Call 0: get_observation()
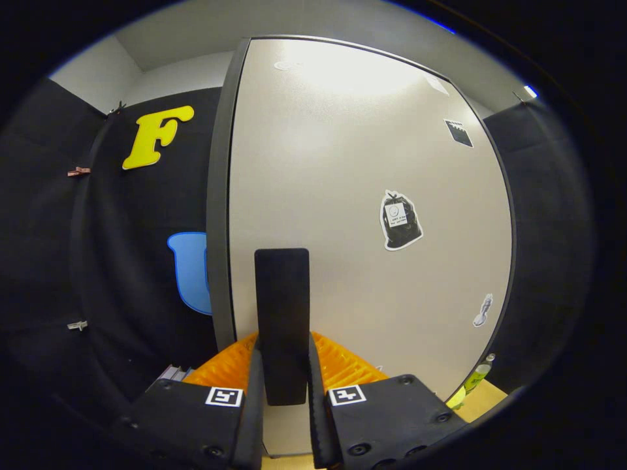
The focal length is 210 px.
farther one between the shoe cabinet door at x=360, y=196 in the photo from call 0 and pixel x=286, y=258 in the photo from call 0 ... the shoe cabinet door at x=360, y=196 in the photo from call 0
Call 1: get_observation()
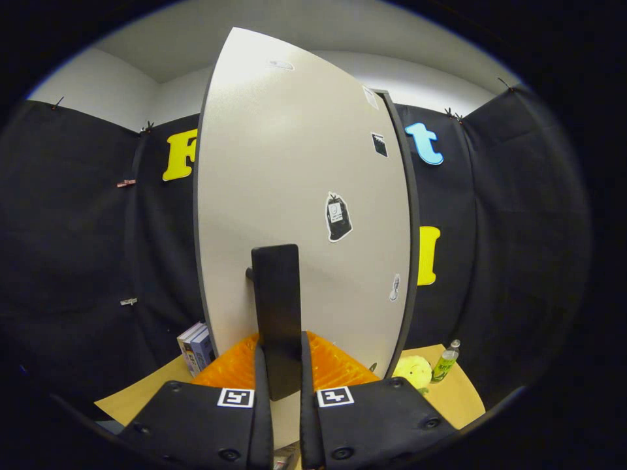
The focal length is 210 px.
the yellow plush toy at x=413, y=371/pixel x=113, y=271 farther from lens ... pixel x=113, y=271
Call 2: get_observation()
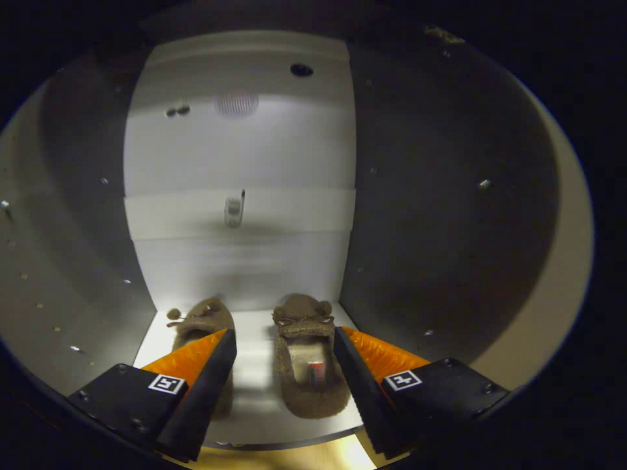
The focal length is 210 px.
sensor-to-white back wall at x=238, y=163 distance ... 26.0 cm
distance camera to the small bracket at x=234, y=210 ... 28.0 cm
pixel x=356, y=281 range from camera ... 32.0 cm
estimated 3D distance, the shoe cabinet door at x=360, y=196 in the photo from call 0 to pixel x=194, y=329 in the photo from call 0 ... 69.4 cm
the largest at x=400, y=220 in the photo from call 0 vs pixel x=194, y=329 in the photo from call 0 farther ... pixel x=194, y=329 in the photo from call 0
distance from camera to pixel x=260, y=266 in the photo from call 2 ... 32.1 cm
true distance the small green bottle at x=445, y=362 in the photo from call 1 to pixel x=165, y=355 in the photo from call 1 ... 128.0 cm
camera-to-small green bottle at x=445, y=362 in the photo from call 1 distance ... 46.7 cm
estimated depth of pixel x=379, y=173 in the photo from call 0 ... 17.4 cm
